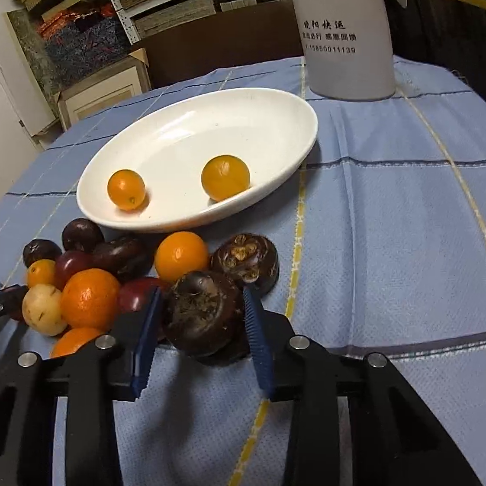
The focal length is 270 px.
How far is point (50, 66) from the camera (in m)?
1.241
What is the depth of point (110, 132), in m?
0.492
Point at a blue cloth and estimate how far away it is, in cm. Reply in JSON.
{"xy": [397, 274], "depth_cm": 12.9}
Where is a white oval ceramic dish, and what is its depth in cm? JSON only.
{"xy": [267, 128], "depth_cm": 28.1}
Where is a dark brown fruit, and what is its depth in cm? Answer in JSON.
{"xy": [248, 257], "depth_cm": 15.3}
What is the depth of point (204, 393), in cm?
12.3
